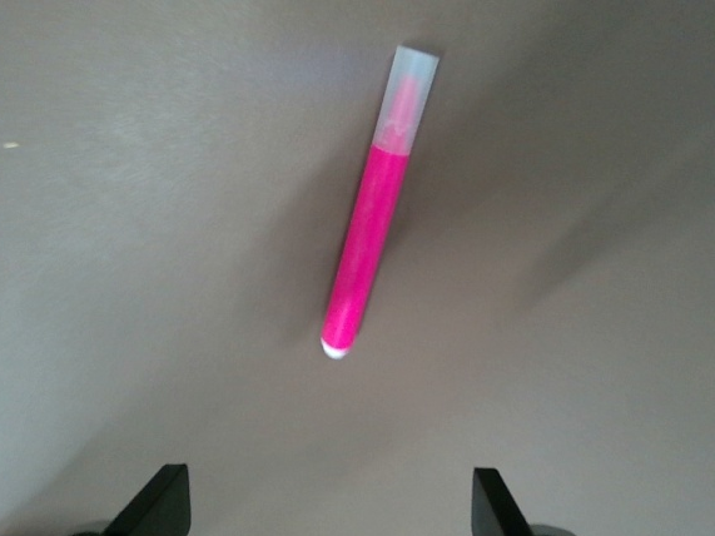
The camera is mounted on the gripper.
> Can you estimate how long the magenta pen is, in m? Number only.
0.135
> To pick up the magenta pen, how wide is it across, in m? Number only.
0.017
